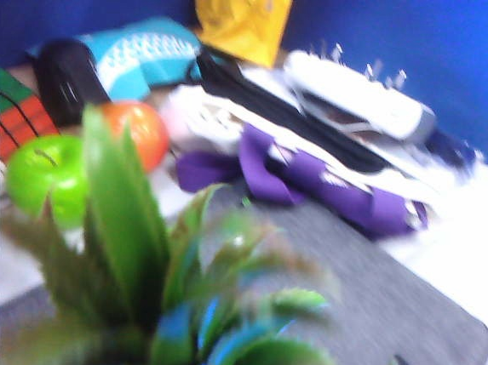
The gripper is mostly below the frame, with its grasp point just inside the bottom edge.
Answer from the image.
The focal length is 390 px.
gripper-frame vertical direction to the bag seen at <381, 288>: Down.
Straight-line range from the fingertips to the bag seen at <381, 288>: 0.263 meters.
